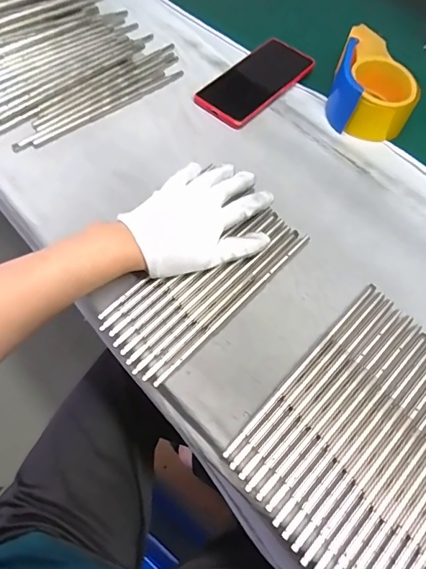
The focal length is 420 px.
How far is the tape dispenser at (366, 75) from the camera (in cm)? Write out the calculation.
Opposite edges: (376, 33), (339, 133)
True size parallel to the image plane ~ 13.0 cm
Apparent size = sqrt((376 - 339)**2 + (133 - 33)**2) = 107 px
Depth = focal length * true size / apparent size = 420 * 13.0 / 107 = 51.0 cm
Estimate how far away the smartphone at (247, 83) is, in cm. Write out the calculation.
Opposite edges: (211, 114), (295, 49)
True size parallel to the image plane ~ 13.7 cm
Apparent size = sqrt((295 - 211)**2 + (114 - 49)**2) = 106 px
Depth = focal length * true size / apparent size = 420 * 13.7 / 106 = 54.3 cm
